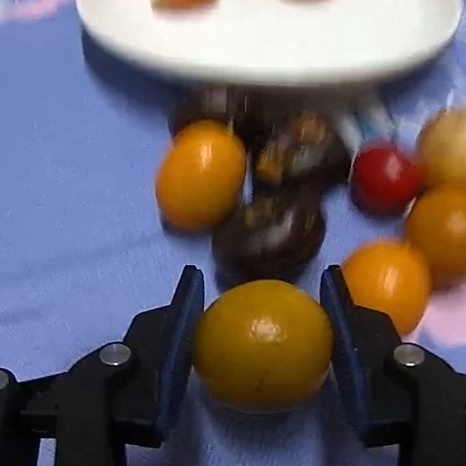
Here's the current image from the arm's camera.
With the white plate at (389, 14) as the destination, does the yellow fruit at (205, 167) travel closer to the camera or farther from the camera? Farther
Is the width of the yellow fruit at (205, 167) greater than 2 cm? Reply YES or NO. YES
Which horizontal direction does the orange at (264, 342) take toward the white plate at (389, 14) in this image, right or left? Right
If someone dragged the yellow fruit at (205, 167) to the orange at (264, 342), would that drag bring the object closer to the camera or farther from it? Closer
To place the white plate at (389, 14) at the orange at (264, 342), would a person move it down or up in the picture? Down
